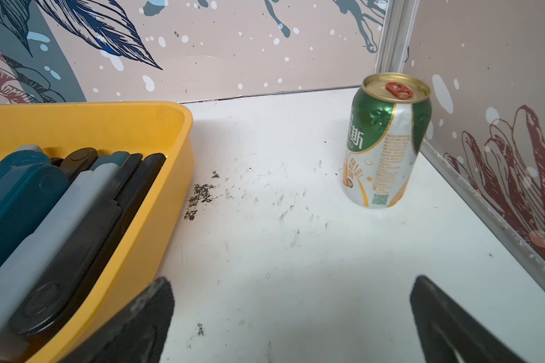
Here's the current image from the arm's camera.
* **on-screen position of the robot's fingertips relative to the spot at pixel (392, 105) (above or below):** below
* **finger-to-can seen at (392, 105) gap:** 5.6 inches
